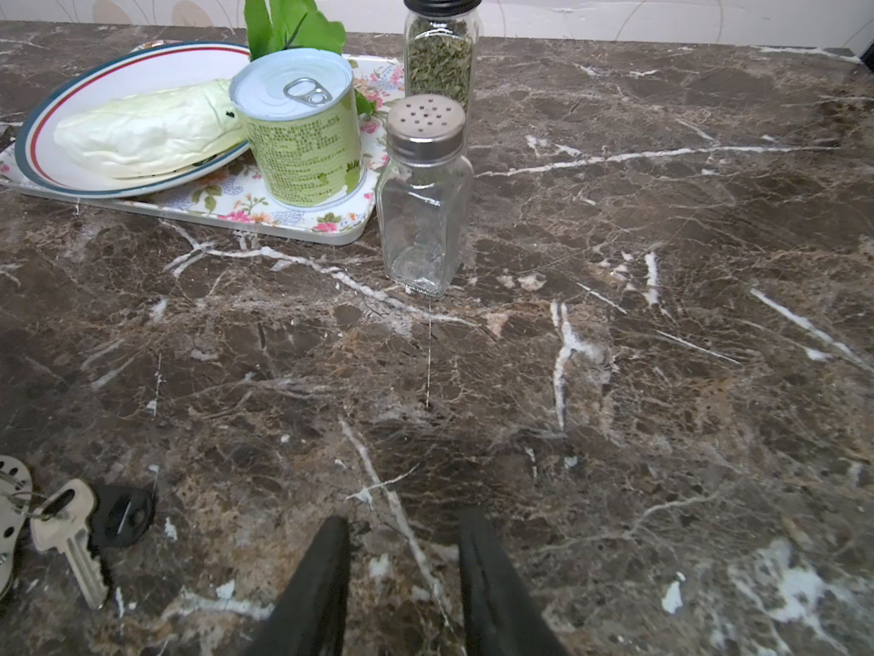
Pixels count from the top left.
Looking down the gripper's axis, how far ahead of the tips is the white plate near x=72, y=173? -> 215 mm.
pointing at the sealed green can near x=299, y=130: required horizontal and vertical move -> 57 mm left, then 86 mm up.
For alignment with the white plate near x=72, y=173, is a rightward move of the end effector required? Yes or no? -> No.
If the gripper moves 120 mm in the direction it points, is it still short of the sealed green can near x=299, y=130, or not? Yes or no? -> Yes.
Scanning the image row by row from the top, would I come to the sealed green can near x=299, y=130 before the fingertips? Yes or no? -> Yes.
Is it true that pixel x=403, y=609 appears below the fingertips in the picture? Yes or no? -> Yes.
